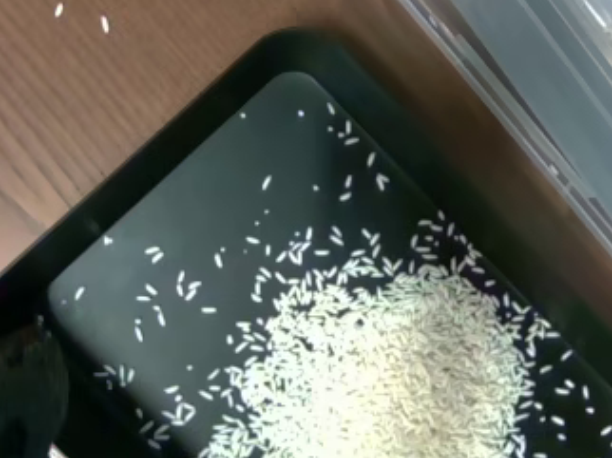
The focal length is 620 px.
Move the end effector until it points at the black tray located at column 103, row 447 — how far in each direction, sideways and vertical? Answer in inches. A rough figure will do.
left by 4, then down by 6
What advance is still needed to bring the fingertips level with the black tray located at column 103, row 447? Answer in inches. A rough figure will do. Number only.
4
